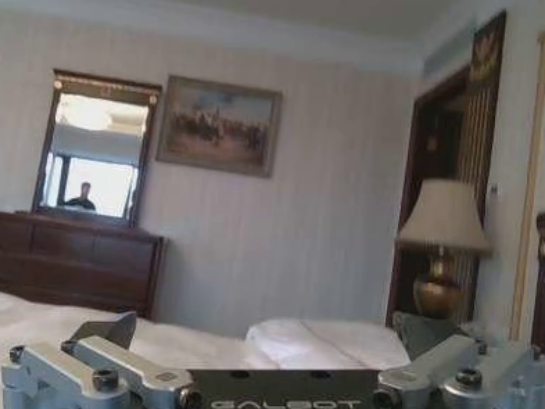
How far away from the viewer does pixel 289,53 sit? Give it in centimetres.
386.3 centimetres
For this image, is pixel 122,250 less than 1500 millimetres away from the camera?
no
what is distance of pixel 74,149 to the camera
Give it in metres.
3.600 metres
